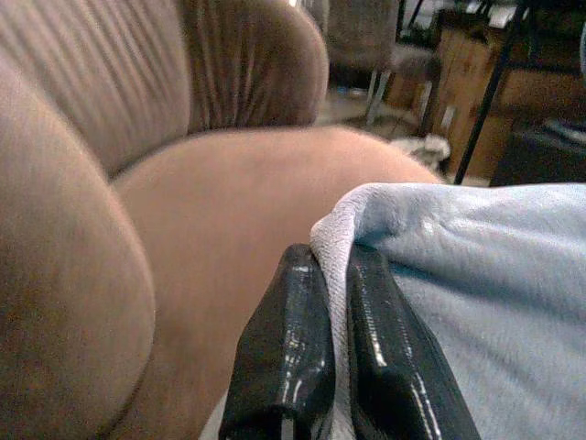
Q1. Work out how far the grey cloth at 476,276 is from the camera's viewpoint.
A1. approx. 94 millimetres

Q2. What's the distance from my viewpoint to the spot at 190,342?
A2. approx. 301 millimetres

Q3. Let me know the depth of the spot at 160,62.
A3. approx. 619 millimetres

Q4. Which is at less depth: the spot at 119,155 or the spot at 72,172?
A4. the spot at 72,172

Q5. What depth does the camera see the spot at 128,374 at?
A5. approx. 254 millimetres

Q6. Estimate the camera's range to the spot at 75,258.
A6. approx. 195 millimetres

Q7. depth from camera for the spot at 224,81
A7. approx. 726 millimetres

